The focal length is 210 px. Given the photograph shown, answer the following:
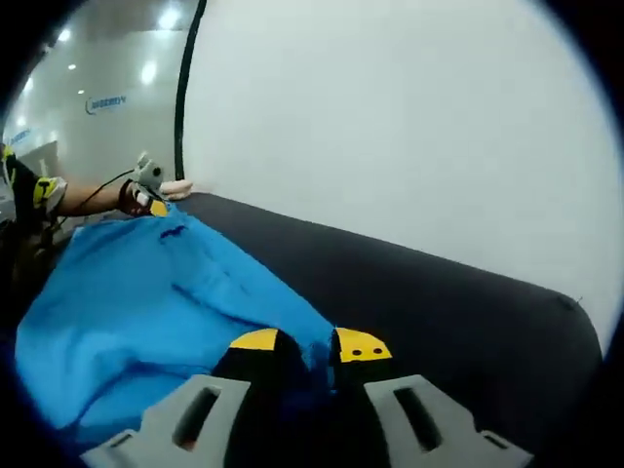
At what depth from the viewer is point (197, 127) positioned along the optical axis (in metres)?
0.678

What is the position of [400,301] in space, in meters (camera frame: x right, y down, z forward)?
(0.078, 0.059, 0.161)

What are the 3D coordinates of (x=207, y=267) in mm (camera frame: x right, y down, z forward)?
(-106, 35, 190)

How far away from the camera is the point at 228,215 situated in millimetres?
421

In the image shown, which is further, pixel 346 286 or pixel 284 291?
pixel 346 286

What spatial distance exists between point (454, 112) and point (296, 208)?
0.328 meters

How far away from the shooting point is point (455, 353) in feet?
0.320

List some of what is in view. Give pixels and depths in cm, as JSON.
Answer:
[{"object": "white wall", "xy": [390, 127], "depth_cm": 24.2}]

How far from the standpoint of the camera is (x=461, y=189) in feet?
0.660

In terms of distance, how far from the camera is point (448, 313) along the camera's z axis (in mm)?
138

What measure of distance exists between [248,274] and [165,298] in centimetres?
8.3

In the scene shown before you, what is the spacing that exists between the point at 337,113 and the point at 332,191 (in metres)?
0.132

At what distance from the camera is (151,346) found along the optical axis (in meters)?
0.091

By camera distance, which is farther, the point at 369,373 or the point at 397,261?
the point at 397,261

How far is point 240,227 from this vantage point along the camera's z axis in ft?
1.144

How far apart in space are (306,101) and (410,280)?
0.334 meters

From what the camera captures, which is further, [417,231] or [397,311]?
[417,231]

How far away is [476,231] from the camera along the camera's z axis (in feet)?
0.654
